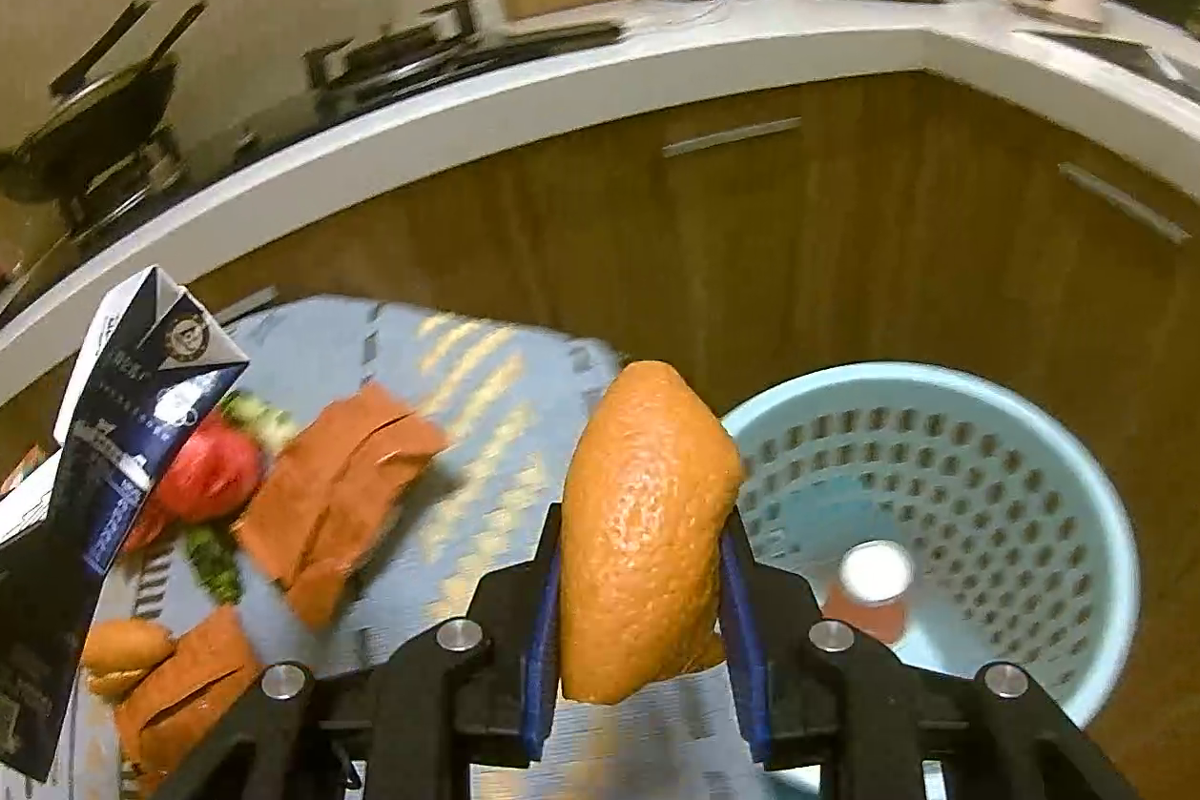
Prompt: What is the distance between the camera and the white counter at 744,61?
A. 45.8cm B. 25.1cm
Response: A.

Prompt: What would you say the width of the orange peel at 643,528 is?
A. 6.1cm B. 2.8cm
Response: B.

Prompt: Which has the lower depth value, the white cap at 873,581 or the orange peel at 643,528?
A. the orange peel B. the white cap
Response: A.

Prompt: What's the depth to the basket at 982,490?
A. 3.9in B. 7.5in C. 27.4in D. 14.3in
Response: D.

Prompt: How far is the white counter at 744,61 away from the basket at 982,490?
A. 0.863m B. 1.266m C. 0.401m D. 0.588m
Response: C.

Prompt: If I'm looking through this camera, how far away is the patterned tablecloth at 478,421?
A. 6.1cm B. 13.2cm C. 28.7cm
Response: C.

